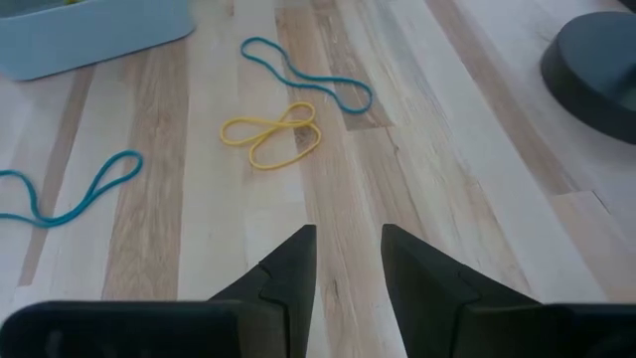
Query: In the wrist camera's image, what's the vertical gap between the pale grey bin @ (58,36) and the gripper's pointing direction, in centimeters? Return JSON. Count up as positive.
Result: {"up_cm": 7.6}
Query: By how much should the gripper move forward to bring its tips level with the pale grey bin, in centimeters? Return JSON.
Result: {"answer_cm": 20.2}
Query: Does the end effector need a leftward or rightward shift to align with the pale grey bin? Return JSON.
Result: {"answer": "left"}
